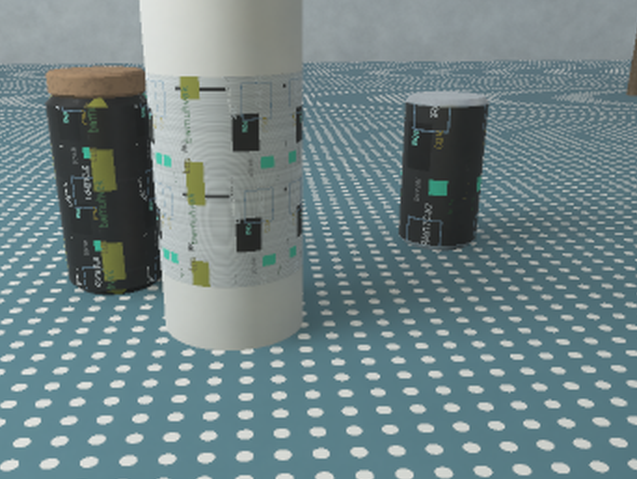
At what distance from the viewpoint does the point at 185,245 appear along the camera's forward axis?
15.31 inches

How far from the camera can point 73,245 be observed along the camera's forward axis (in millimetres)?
472

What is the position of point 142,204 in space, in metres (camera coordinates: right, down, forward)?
(-0.121, -0.024, 0.472)

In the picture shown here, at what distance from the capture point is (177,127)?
0.369m

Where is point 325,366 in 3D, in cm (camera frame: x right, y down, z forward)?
(0.3, 7.2, 38.6)

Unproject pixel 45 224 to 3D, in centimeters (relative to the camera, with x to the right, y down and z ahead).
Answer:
(-25.7, -1.4, 64.5)

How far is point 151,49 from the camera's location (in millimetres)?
368

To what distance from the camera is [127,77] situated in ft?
1.467

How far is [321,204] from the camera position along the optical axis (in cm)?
72.0

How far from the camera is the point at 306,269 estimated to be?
1.757 feet

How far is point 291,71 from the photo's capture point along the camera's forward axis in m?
0.378

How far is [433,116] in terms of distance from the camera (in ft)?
1.794
